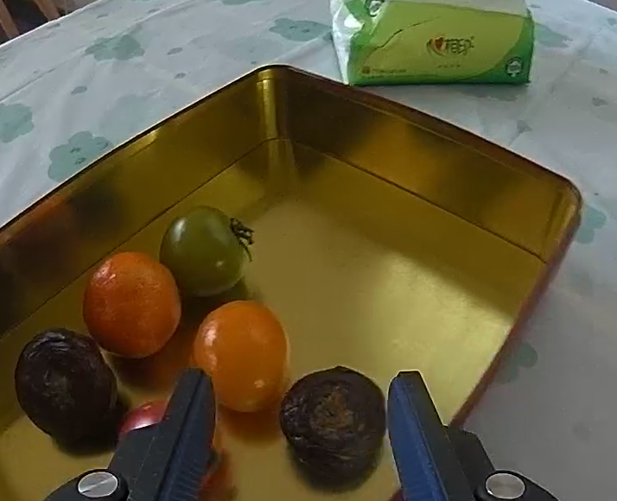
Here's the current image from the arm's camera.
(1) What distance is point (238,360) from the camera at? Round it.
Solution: Approx. 0.17 m
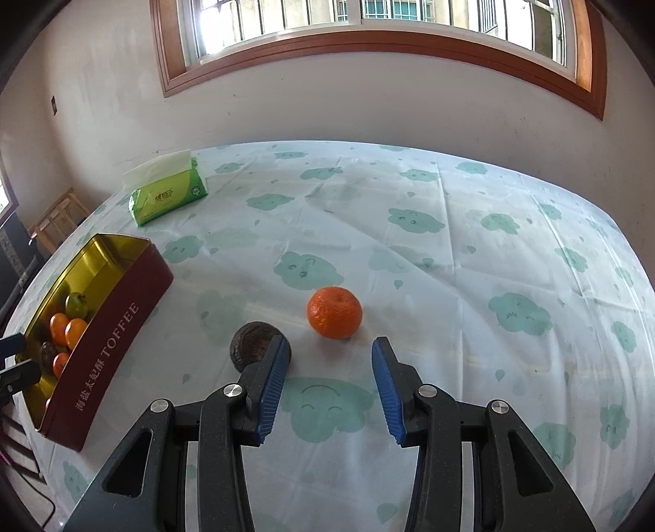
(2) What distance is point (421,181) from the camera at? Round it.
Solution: Approx. 0.34 m
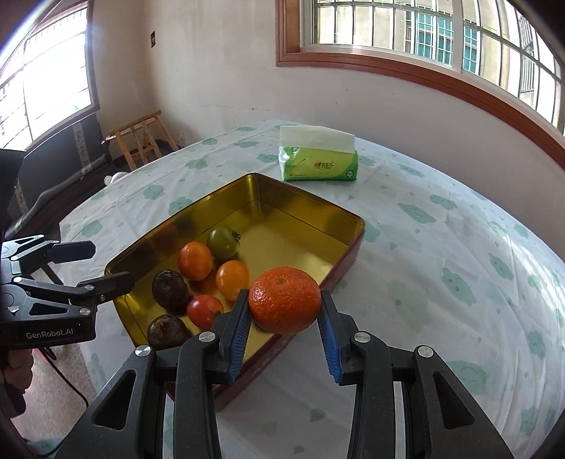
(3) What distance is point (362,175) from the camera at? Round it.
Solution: Approx. 0.39 m
